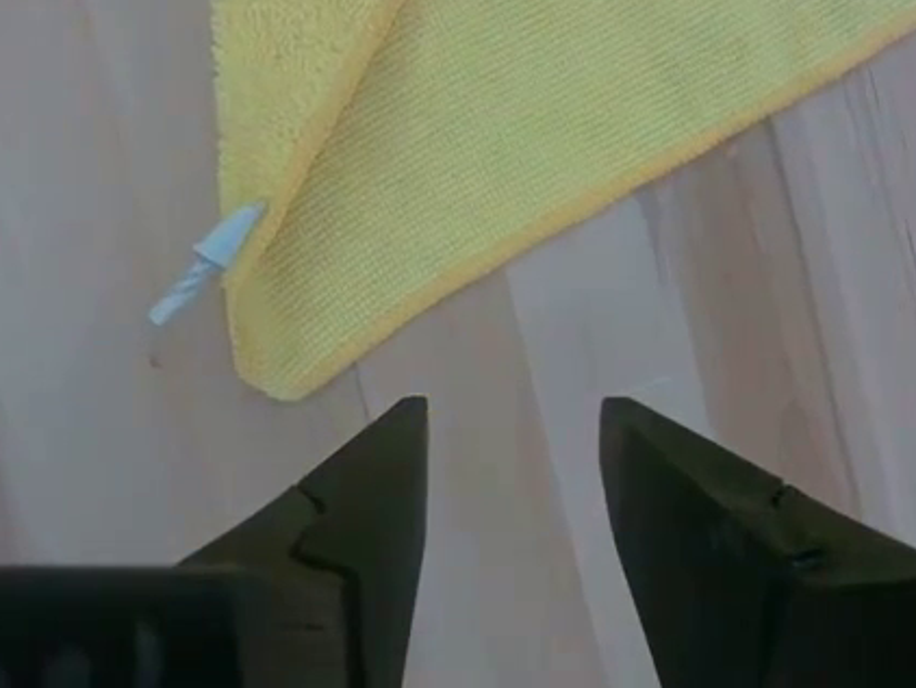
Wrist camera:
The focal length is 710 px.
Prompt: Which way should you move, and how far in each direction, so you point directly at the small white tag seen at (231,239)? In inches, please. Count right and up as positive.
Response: (-3, 0)

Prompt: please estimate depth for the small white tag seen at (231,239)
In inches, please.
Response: 7

